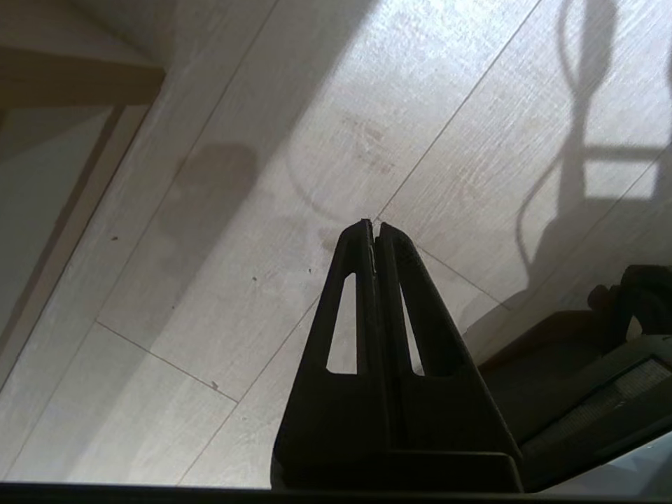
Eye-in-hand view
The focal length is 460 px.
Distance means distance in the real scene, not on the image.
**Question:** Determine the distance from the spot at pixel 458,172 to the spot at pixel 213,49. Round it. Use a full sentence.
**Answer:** Taking depth into account, the spot at pixel 458,172 and the spot at pixel 213,49 are 27 centimetres apart.

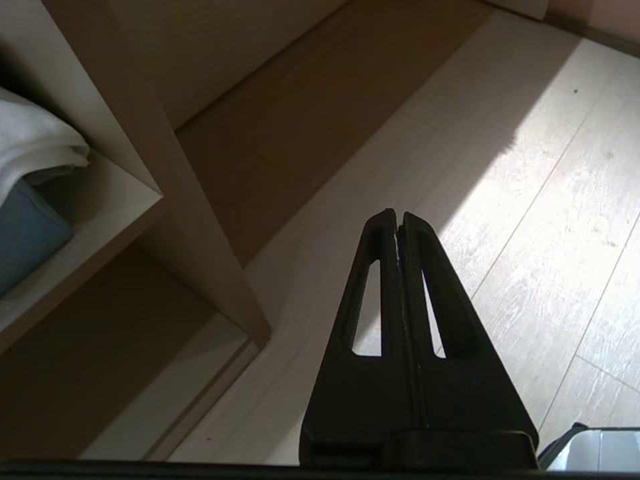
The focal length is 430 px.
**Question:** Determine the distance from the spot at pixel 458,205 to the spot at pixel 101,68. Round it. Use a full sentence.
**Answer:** Taking depth into account, the spot at pixel 458,205 and the spot at pixel 101,68 are 74 centimetres apart.

